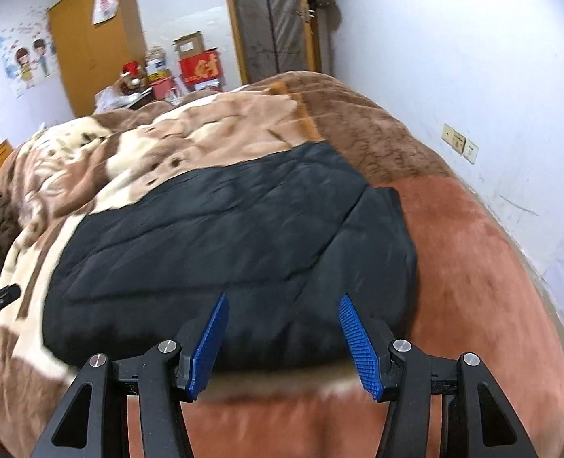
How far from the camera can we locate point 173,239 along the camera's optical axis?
0.729 feet

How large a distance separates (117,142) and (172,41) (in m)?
2.127

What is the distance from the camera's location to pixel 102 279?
0.711ft

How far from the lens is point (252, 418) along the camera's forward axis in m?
0.206

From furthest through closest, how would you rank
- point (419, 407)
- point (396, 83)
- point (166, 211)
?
point (396, 83)
point (166, 211)
point (419, 407)

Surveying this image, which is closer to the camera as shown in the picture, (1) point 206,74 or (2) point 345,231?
(2) point 345,231

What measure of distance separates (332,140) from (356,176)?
23.9 centimetres

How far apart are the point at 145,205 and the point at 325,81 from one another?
78.6 cm

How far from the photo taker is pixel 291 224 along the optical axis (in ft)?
0.744

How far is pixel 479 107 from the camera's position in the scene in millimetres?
708

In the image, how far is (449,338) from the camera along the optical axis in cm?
19.5

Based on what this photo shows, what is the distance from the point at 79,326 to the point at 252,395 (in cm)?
21.3

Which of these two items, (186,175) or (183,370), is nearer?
(183,370)

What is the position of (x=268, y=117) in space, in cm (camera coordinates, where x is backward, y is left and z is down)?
(-66.0, 4.0, -31.8)

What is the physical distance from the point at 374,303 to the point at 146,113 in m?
1.199

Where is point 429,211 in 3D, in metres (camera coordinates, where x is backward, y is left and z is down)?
(-0.293, -0.197, -0.025)

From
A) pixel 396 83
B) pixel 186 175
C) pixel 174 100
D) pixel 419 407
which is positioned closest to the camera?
pixel 419 407

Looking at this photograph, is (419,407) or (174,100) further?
(174,100)

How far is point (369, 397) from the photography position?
0.623ft

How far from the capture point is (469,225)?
26.8 cm

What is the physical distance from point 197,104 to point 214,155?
0.307 meters

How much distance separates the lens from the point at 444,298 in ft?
0.723

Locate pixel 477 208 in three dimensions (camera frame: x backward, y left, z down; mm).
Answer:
(-290, -295, -33)
